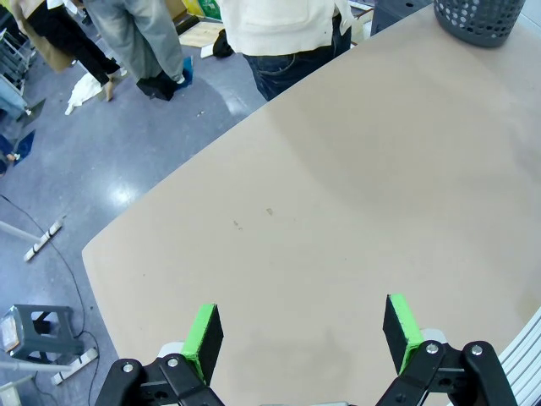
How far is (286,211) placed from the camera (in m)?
0.47

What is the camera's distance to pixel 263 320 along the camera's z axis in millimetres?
421

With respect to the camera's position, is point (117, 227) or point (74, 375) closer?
point (117, 227)

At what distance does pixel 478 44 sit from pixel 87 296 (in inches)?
78.93

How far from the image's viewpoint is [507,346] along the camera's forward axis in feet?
1.02

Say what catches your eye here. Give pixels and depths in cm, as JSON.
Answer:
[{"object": "basket", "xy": [486, 20], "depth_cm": 41.1}]

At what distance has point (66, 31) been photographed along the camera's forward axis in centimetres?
149.5

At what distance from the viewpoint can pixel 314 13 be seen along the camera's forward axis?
530 mm

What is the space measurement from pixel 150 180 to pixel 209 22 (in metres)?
1.50

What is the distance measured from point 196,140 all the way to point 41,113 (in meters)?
2.05

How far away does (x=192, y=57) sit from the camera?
202.0 centimetres

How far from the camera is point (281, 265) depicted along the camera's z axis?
44.4 centimetres

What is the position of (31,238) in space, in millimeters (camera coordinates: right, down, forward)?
(-1643, 218, 1657)

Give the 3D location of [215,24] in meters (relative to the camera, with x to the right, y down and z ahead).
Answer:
(-0.431, -1.473, 2.156)

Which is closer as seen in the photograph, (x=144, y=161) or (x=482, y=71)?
(x=482, y=71)

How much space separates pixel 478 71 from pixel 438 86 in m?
0.12

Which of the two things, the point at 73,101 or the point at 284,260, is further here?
the point at 73,101

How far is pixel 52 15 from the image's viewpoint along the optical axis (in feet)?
4.38
